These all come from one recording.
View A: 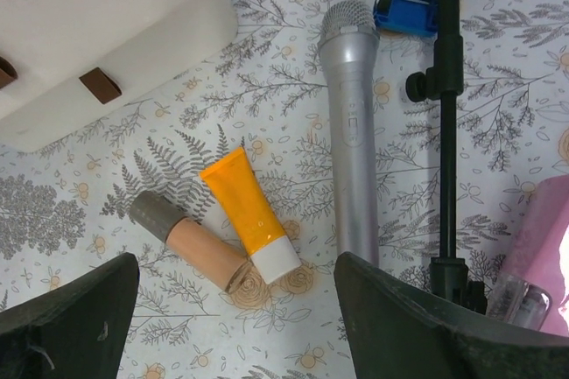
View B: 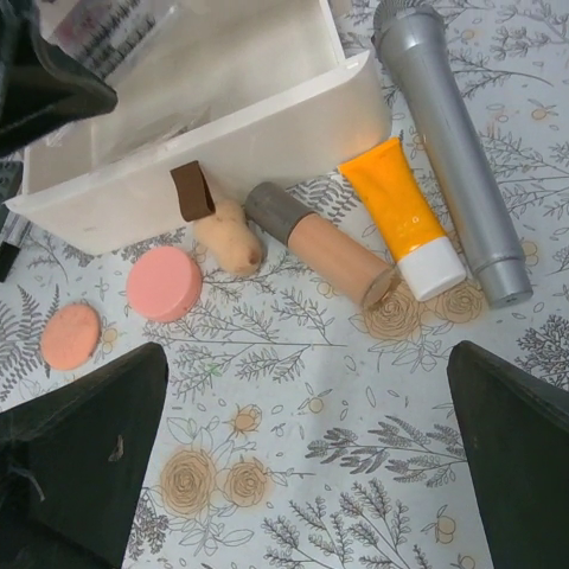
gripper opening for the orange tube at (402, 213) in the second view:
34 mm
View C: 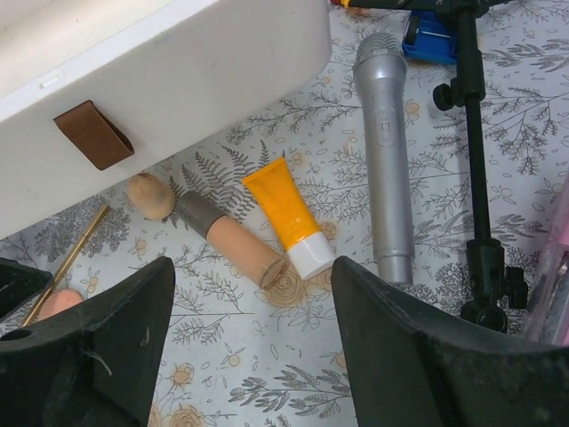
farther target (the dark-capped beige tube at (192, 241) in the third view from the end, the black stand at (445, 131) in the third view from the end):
the dark-capped beige tube
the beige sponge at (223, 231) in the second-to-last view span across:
30 mm
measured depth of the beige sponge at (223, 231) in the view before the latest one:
343 mm
